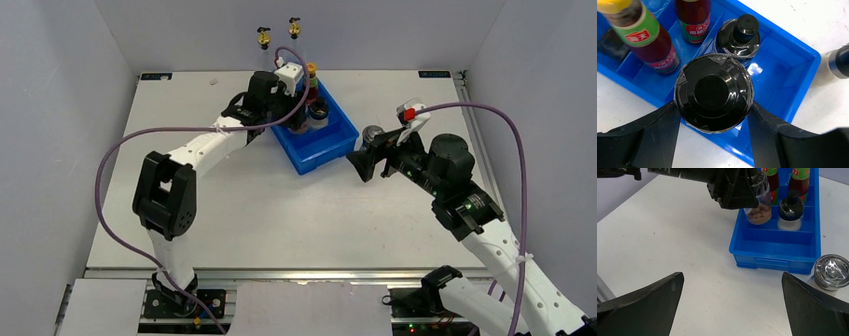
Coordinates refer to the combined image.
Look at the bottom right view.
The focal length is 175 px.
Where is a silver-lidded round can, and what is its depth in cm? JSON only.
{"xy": [832, 272], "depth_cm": 29.0}
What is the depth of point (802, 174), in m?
0.398
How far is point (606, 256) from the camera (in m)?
0.569
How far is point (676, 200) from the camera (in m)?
0.647
